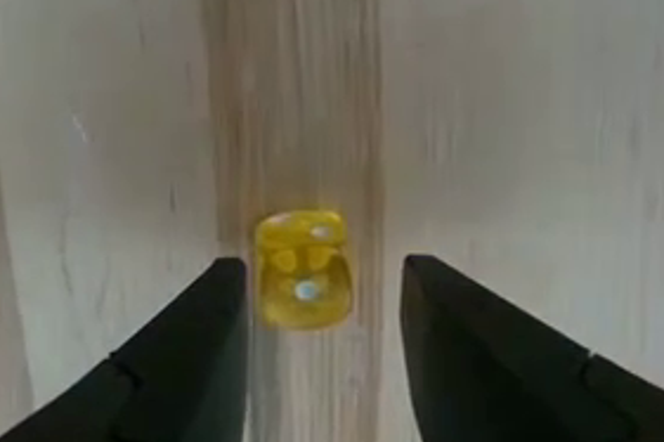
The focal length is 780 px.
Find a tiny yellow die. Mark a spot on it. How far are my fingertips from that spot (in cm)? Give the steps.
Where the fingertips would meet: pixel (340, 307), depth ≈ 10.9 cm
Tiny yellow die: pixel (301, 270), depth ≈ 11.8 cm
Ahead = object depth - fingertip depth = 11.8 - 10.9 = 0.9 cm
Right of the fingertips ≈ -0.5 cm
Down from the fingertips ≈ -0.4 cm
Straight-line distance = sqrt(ahead^2 + right^2 + down^2) = sqrt(0.9^2 + (-0.5)^2 + (-0.4)^2) = 1.1 cm
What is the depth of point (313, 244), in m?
0.119
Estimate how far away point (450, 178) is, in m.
0.119
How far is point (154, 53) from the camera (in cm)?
11.3
